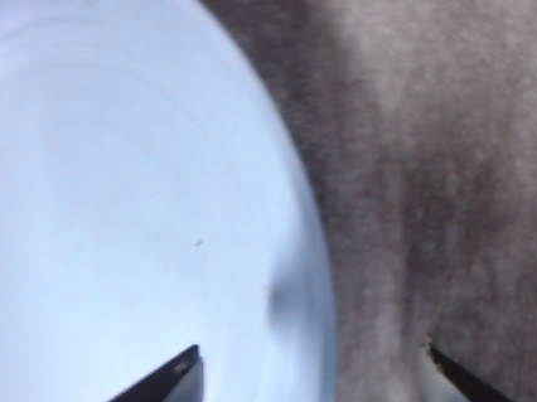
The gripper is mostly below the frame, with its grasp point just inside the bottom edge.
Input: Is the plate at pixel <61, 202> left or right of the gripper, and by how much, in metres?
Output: Roughly 0.078 metres to the left.
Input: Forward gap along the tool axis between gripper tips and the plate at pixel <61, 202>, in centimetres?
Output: Estimated 6.5 centimetres.
